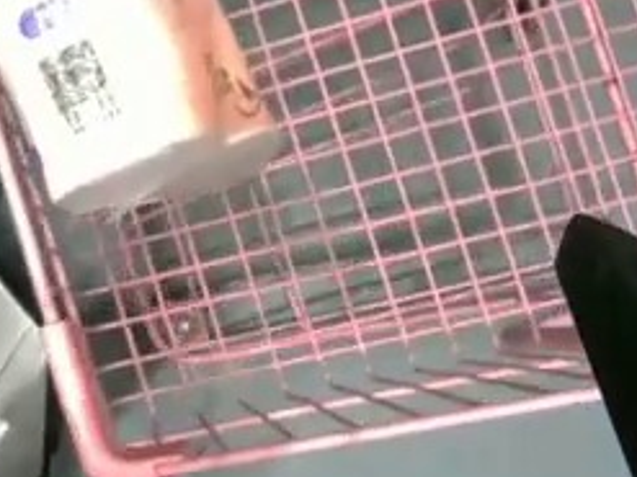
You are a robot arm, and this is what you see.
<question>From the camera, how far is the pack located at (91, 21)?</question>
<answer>The camera is 32.3 centimetres from the pack located at (91, 21).</answer>
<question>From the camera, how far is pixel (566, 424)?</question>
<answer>The camera is 109.0 centimetres from pixel (566, 424).</answer>
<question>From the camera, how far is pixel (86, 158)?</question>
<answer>The camera is 32.4 centimetres from pixel (86, 158).</answer>
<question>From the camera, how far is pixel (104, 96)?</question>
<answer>The camera is 32.3 centimetres from pixel (104, 96).</answer>
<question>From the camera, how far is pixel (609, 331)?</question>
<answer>The camera is 11.7 centimetres from pixel (609, 331).</answer>
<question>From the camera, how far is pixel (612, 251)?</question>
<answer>The camera is 12.0 centimetres from pixel (612, 251).</answer>
